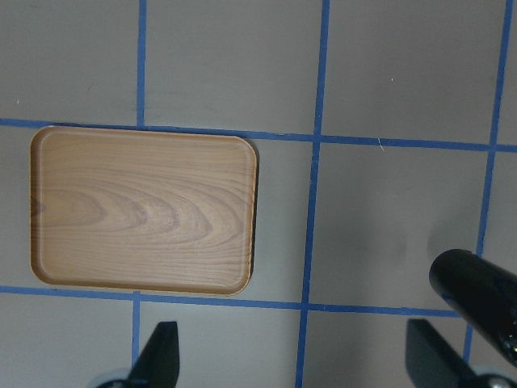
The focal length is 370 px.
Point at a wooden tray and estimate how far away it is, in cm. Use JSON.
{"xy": [146, 210], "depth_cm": 52.7}
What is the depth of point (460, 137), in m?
0.516
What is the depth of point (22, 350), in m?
0.551
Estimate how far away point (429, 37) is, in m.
0.502
